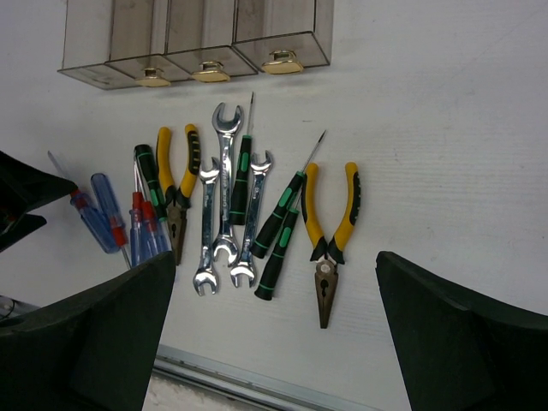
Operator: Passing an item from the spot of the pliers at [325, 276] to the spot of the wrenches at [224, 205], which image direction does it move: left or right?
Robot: left
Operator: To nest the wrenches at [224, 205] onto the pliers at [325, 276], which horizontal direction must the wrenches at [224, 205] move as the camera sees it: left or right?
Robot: right
